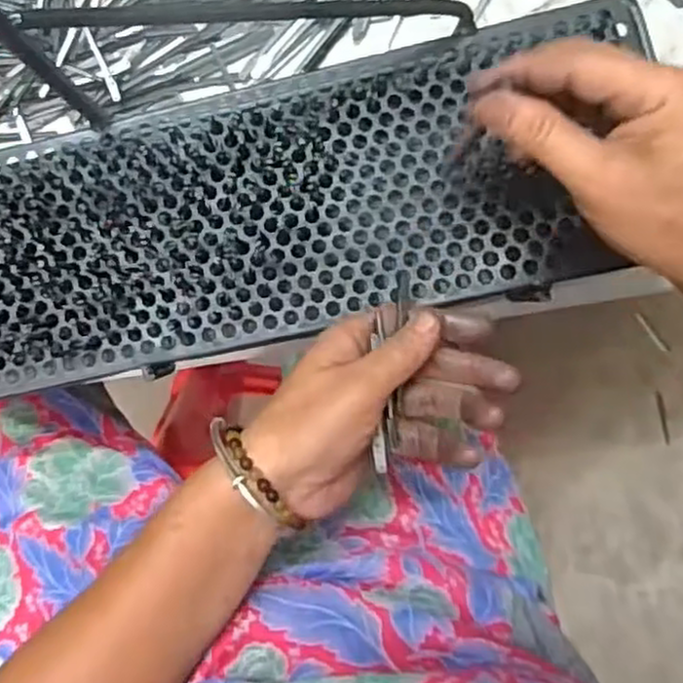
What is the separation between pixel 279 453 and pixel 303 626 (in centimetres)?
11.0

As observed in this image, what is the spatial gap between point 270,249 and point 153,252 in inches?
2.66

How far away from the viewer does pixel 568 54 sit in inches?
12.40

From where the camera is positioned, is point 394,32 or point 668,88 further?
point 394,32

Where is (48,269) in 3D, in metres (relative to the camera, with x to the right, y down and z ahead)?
(-0.170, -0.041, 0.396)

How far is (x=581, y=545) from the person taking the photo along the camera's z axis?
116.3cm

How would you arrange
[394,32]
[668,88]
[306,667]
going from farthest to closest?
[394,32]
[306,667]
[668,88]

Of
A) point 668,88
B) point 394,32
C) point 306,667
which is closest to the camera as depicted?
point 668,88

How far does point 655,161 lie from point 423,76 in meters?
0.146

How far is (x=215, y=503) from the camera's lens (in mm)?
350

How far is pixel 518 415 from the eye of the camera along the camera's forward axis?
1098 millimetres

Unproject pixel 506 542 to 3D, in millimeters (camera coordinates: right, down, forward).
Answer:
(102, 128, 545)

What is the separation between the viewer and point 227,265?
40.9cm

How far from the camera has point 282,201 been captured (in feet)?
1.337

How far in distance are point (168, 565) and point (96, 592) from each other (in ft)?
0.131

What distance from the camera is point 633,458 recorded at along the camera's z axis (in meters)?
1.141

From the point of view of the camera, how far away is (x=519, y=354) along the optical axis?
106.5 cm

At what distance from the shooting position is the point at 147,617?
34.1cm

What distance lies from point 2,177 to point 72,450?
233mm

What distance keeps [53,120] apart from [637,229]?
36.0 cm

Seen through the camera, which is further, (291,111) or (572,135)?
(291,111)

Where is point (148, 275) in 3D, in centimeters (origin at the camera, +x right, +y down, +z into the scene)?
(-11.2, -3.8, 40.5)
